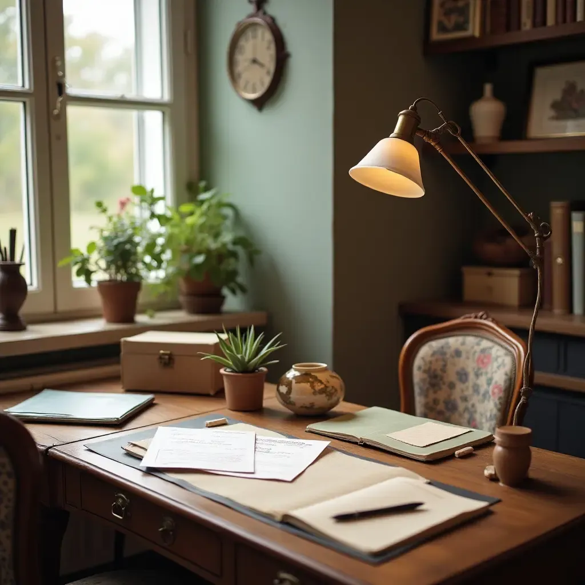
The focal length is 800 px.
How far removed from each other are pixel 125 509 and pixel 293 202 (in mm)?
1500

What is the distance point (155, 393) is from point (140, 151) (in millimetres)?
1169

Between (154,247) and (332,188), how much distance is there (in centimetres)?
67

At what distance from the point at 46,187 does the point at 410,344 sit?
1401 mm

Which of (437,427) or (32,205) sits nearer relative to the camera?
(437,427)

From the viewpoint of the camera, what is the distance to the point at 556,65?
2955 mm

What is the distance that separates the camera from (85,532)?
8.77 feet

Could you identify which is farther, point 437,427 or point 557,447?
point 557,447

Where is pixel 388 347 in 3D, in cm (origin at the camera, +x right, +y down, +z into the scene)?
(36, 20, 300)

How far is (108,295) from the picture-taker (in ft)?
9.12

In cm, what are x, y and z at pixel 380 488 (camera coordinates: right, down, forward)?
(16, 37, 150)

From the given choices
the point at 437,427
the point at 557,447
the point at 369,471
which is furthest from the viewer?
the point at 557,447

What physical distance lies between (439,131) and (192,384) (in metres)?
1.05

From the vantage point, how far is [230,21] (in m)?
3.05

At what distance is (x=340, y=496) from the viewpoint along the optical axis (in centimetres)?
149

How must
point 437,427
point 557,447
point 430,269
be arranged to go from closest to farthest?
point 437,427 → point 557,447 → point 430,269

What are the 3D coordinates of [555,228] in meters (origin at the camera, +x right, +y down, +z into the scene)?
(0.93, -0.22, 2.83)

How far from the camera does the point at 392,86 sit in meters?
2.92

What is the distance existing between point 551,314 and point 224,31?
161cm

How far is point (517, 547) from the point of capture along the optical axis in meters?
1.30

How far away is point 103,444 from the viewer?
6.07 feet

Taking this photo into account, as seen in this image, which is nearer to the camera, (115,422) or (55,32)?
(115,422)

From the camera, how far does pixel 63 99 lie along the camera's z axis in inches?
112
